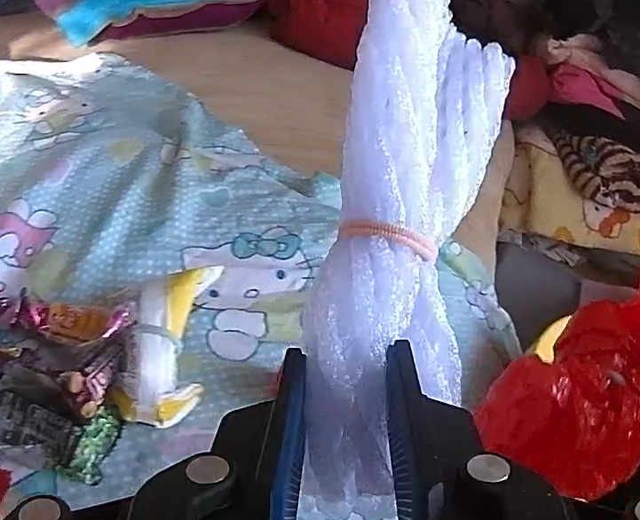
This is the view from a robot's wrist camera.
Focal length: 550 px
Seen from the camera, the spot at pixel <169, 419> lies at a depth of 25.6 centimetres.
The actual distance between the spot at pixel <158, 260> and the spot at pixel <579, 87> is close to 86.3 centimetres.
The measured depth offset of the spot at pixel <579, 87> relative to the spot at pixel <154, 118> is 38.7 centimetres.
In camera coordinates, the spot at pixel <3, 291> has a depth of 29.1 centimetres.
